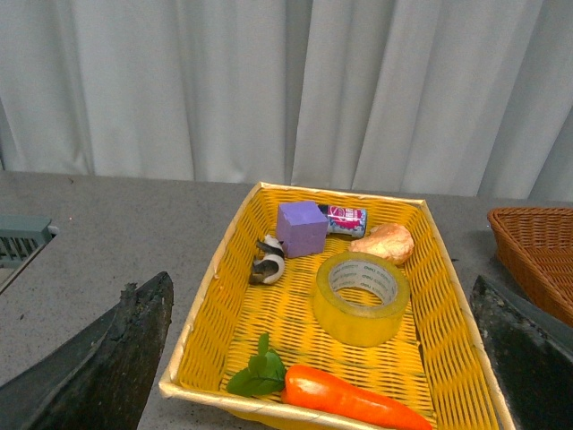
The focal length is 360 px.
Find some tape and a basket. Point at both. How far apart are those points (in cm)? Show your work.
Tape: pixel (356, 324), depth ≈ 38.7 cm
Basket: pixel (434, 367), depth ≈ 37.8 cm
Difference in the image plane ≈ 9.3 cm
Depth difference = 38.7 - 37.8 = 0.9 cm
Total distance = √(difference in the image plane² + depth difference²) = √(9.3² + 0.9²) = 9.3 cm
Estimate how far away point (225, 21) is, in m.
0.576
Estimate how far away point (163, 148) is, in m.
0.688
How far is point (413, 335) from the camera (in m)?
0.426
